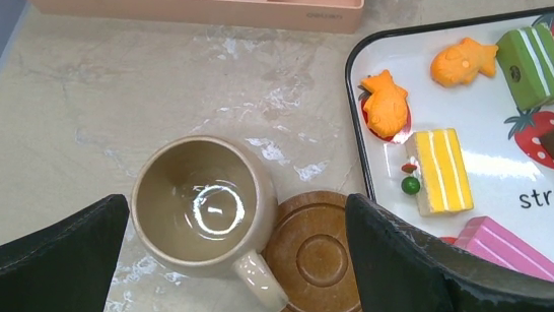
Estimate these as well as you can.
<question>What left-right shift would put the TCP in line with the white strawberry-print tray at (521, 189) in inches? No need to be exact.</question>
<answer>9 in to the right</answer>
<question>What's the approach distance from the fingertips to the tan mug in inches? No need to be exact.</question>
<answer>Around 4 in</answer>
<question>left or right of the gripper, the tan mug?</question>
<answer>Left</answer>
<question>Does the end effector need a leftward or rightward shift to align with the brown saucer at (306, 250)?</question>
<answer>Right</answer>
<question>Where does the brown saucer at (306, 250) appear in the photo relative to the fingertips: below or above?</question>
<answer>Below</answer>
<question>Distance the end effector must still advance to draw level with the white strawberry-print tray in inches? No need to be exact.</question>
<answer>Around 4 in</answer>
